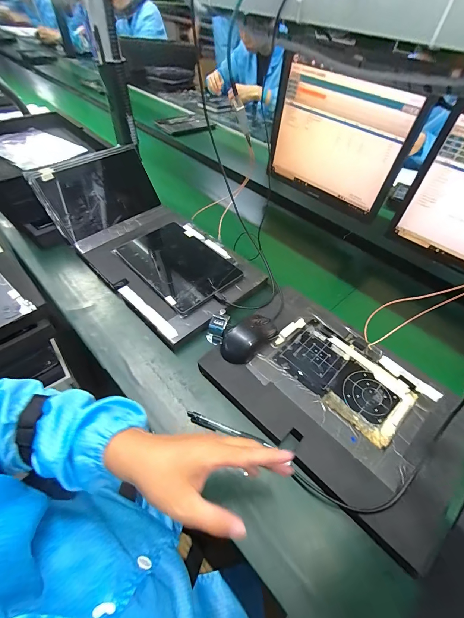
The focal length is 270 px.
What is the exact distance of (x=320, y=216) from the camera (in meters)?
0.82

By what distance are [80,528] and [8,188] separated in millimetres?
690

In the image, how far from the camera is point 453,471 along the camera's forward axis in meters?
0.37

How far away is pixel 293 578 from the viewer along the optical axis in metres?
0.32

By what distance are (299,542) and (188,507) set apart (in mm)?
199

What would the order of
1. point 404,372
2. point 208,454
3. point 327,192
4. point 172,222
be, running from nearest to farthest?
point 208,454 < point 404,372 < point 172,222 < point 327,192

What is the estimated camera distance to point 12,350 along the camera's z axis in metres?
0.49

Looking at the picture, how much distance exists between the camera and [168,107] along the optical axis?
139.5 centimetres

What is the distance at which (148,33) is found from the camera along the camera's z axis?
165.9cm

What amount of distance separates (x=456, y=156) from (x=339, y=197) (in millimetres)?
257

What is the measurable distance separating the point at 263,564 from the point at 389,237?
2.356 feet

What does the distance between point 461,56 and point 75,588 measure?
66.6 centimetres

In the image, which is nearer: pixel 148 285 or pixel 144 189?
pixel 148 285

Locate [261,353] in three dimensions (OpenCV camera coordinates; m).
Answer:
(0.052, 0.078, 0.474)

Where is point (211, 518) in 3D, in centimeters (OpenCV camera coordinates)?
(-1.9, 19.3, 24.4)

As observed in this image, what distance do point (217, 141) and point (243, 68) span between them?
0.62 m

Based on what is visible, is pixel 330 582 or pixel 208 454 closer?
pixel 208 454

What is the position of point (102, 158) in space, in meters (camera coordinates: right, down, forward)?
(-0.308, -0.357, 0.669)

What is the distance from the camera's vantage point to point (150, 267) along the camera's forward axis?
22.58 inches

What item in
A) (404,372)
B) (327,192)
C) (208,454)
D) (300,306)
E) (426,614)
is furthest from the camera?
(327,192)

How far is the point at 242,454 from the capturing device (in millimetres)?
272

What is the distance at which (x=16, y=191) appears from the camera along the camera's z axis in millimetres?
619

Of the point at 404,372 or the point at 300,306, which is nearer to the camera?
the point at 404,372
